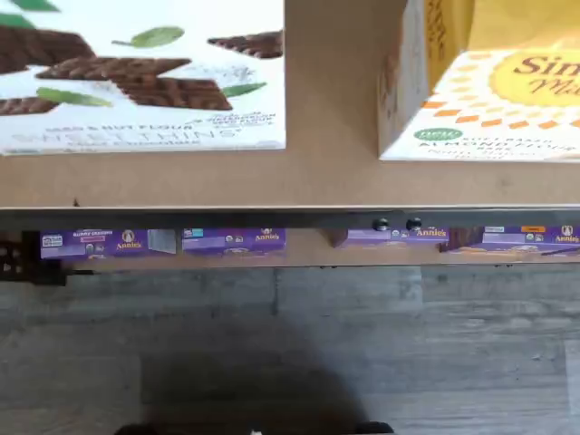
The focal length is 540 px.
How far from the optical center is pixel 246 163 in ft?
0.910

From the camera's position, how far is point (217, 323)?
966 mm

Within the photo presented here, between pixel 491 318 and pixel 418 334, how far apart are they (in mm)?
133

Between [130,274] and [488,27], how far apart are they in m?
0.911

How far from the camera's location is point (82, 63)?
0.164 meters

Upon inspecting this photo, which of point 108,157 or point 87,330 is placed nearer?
point 108,157

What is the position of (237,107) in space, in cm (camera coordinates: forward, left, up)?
(20.9, 2.3, 4.6)

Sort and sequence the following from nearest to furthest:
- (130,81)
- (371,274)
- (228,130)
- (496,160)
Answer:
1. (130,81)
2. (228,130)
3. (496,160)
4. (371,274)

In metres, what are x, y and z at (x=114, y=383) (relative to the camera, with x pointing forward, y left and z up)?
(0.953, 0.317, -0.271)

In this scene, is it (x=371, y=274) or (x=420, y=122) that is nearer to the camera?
(x=420, y=122)

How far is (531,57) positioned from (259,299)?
846 millimetres

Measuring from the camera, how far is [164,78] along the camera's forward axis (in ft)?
0.581

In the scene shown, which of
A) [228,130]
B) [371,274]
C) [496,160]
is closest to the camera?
[228,130]

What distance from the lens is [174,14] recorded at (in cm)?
13.8

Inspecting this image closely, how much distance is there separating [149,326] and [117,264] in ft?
0.418

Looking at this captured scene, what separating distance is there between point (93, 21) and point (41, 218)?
0.622ft

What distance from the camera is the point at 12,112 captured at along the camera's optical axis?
0.679 ft

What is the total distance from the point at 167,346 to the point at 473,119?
33.47 inches

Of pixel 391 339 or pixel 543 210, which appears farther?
pixel 391 339

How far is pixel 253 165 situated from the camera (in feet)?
0.910

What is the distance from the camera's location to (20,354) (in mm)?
959

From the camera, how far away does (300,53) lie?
28.4 cm

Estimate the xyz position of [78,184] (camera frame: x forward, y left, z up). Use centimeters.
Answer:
(27.5, 11.0, 2.2)
